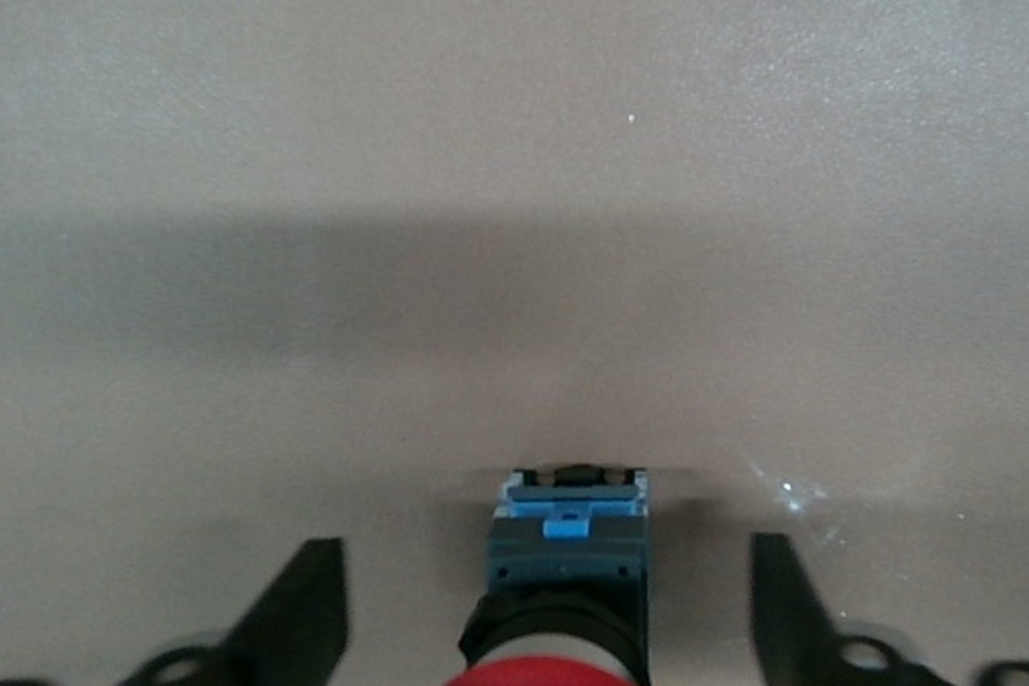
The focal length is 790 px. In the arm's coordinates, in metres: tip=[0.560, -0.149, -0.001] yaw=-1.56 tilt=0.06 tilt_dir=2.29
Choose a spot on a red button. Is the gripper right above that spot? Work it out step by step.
Red button: at (556, 672)
Where the gripper would land: (559, 521)
Error right in the picture ≈ 0.007 m
Error up in the picture ≈ 0.013 m (measured parallel to the ground, though from here the point appears below the landing spot)
Picture right, in the arm's axes = (cos(yaw), sin(yaw)) = (cos(-1.56), sin(-1.56)) = (0.011, -1.000)
Picture up, in the arm's axes = (-sin(yaw), cos(yaw)) = (1.000, 0.011)
Move = error right × picture right + error up × picture up = 0.007 × (0.011, -1.000) + 0.013 × (1.000, 0.011) = (0.013, -0.007) m
Goal = tip + move = (0.560, -0.149) + (0.013, -0.007) = (0.573, -0.156) m
Distance to move = √(0.013² + (-0.007)²) = 0.015 m
Lined up (within 0.02 m)? 0.015 < 0.02, so yes
